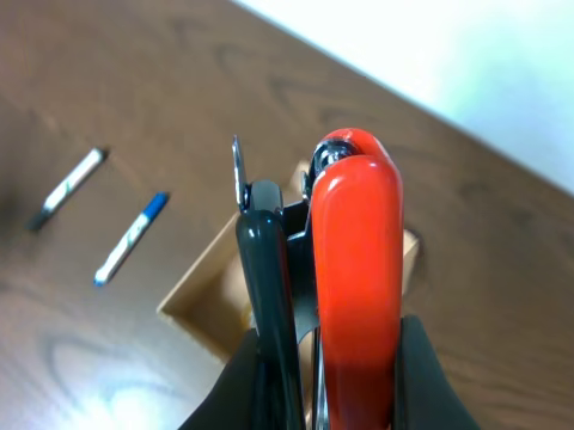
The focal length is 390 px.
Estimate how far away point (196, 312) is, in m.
0.497
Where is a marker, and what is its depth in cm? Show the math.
Location: (148, 215)
Opposite edges: (96, 284), (165, 193)
Size in the image = √((165 - 96)² + (284 - 193)²) = 114 px
Real size ≈ 14.6 cm
Distance = focal length × real size / size in the image = 390 × 14.6 / 114 = 49.9 cm
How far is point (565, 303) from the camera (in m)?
0.543
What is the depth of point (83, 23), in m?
0.615
